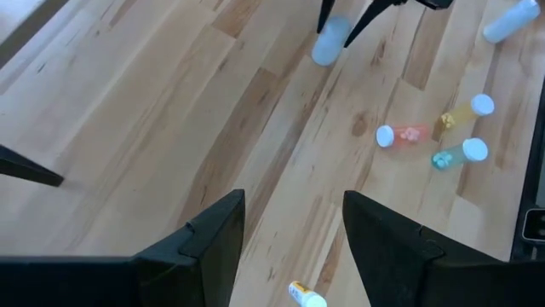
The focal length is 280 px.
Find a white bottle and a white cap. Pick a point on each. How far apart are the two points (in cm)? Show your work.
White bottle: at (328, 47), depth ≈ 34.3 cm
White cap: at (475, 149), depth ≈ 31.3 cm
Difference in the image plane ≈ 20.8 cm
Depth difference = 34.3 - 31.3 = 3.0 cm
Total distance = √(difference in the image plane² + depth difference²) = √(20.8² + 3.0²) = 21.0 cm
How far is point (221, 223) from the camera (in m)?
0.075
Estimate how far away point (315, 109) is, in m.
0.358
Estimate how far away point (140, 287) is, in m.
0.036
